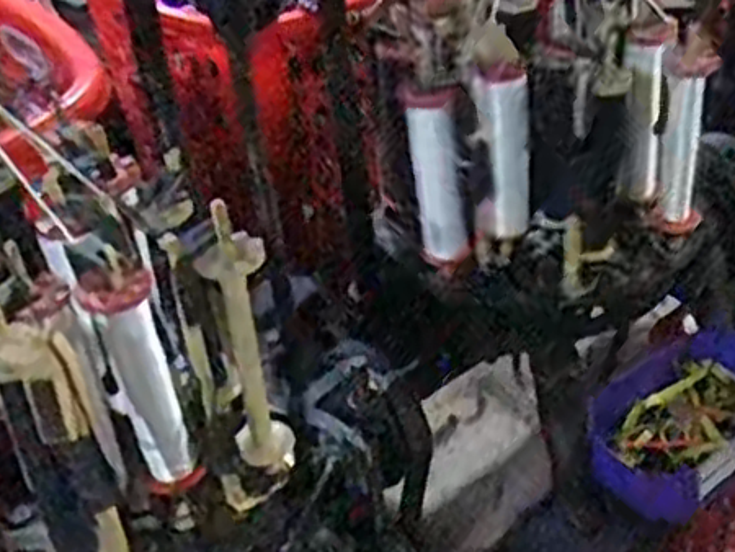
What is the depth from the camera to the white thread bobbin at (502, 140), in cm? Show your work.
Edges: (499, 65), (512, 238)
Physical span across the line of sight ~ 14.0 cm
Apparent span = sqrt((512 - 499)**2 + (238 - 65)**2) = 173 px
Focal length ~ 1020 px
Distance from the camera = focal length * physical span / apparent span = 1020 * 14.0 / 173 = 82.5 cm
